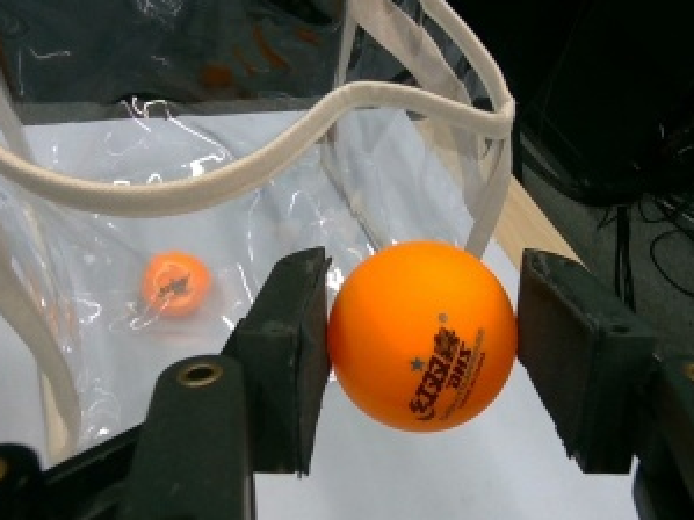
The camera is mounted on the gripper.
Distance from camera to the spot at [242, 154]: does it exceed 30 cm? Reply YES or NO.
YES
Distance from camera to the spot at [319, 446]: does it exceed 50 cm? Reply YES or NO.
NO
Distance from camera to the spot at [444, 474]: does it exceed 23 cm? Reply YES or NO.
YES
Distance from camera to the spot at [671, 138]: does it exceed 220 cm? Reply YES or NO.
NO
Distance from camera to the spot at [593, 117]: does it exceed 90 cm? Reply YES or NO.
YES
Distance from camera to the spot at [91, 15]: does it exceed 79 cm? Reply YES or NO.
NO
